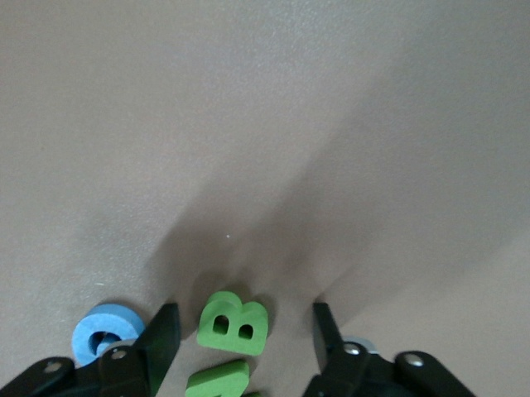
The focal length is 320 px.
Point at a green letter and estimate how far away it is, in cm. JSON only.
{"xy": [233, 326], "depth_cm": 14.7}
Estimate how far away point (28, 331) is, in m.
0.154
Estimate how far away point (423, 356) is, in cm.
10.2
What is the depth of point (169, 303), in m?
0.152
